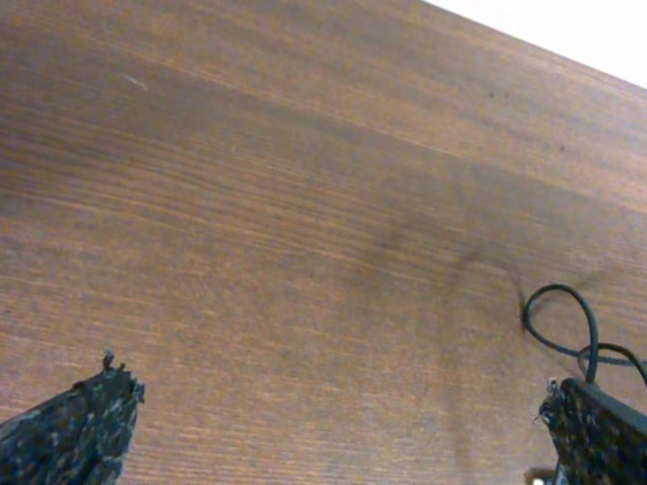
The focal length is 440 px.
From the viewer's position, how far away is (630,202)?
1.171ft

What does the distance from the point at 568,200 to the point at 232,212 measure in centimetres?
26.3

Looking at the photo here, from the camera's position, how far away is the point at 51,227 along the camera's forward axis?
0.794 feet

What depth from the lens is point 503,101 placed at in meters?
0.358

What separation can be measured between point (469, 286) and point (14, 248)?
266 mm

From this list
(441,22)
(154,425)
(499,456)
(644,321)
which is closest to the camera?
(154,425)

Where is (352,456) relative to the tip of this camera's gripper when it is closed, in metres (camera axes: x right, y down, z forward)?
(0.011, 0.084, 0.144)

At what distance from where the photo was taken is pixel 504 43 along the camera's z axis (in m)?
0.382

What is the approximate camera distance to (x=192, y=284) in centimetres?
24.9

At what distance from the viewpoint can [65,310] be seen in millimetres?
231

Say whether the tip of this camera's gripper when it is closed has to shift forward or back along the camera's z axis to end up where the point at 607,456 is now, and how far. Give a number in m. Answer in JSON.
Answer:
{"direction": "back", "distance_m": 0.019}

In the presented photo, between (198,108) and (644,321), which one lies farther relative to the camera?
(644,321)

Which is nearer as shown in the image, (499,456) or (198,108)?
(499,456)

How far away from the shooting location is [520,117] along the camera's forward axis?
0.356 m

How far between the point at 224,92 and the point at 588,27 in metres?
0.323

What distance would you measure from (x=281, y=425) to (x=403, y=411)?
0.072 m

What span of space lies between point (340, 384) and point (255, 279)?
0.078 meters

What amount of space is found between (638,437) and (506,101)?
34.3 cm

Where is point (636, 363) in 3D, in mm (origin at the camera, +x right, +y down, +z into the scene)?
(230, 89, 304)

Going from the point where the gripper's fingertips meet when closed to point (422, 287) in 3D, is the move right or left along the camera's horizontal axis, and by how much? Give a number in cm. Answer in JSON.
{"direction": "right", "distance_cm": 6.0}

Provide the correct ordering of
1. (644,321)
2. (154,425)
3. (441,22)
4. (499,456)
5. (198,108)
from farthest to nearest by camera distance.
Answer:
(441,22)
(644,321)
(198,108)
(499,456)
(154,425)

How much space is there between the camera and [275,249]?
268mm

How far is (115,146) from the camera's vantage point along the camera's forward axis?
26.5cm

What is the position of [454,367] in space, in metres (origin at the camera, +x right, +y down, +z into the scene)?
(0.083, 0.079, 0.270)

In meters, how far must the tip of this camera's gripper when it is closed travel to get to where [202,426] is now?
0.160

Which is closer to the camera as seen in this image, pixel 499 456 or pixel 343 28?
pixel 499 456

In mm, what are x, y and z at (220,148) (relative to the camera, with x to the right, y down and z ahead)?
(-64, -59, 281)
